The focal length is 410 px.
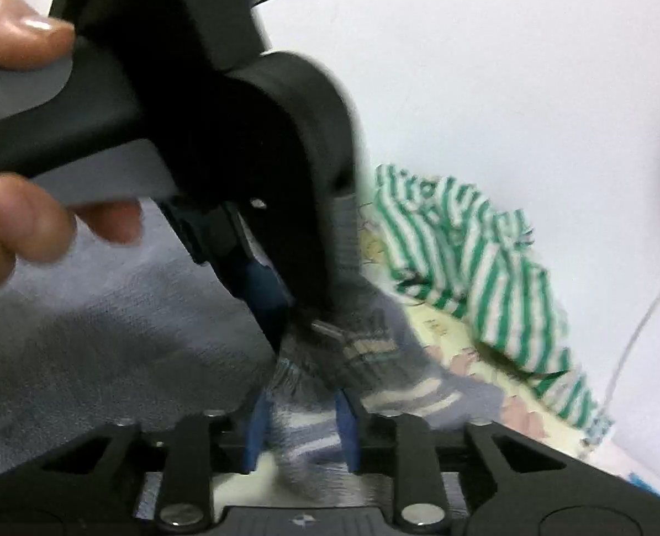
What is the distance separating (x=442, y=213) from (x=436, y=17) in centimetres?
31.6

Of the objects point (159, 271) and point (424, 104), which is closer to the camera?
point (159, 271)

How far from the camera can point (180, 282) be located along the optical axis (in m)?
0.228

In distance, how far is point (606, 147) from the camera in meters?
0.461

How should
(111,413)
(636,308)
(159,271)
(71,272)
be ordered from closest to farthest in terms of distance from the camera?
(111,413)
(71,272)
(159,271)
(636,308)

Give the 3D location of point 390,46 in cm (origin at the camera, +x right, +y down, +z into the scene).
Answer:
(9.5, -33.5, 55.3)

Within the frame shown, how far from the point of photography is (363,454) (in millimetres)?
87

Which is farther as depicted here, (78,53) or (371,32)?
(371,32)

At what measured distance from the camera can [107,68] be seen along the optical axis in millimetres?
88

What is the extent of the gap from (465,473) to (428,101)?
57.3cm

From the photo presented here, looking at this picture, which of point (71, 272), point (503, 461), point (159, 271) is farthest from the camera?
point (159, 271)

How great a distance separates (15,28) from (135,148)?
0.161ft

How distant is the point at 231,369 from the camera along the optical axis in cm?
19.8

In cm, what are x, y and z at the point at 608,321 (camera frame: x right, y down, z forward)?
(43.0, 7.3, 52.1)

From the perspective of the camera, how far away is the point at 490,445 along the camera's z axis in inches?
3.00

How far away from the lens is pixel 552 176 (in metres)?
0.512

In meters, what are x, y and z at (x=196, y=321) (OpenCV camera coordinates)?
(-0.072, 0.028, 0.213)

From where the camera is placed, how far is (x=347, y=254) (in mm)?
114

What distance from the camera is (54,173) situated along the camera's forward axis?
8.7 cm

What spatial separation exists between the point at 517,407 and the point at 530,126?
0.405 meters

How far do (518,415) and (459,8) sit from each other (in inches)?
21.04

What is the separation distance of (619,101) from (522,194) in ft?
0.690

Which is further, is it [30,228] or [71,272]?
[71,272]
